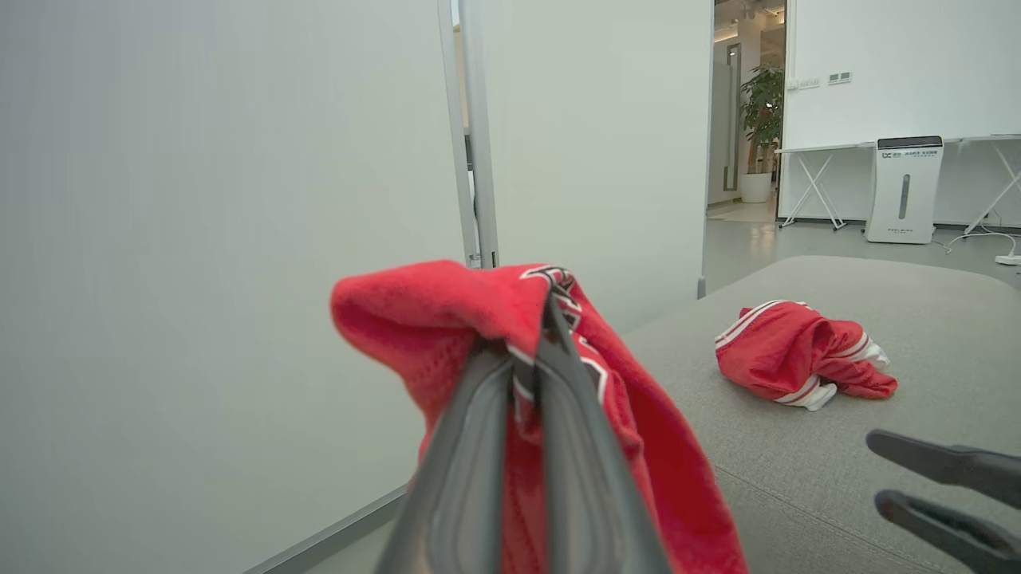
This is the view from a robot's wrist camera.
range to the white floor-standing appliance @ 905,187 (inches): 90.7
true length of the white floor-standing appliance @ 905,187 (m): 0.650
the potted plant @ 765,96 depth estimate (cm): 399.7
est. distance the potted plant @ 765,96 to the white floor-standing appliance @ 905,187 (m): 2.170
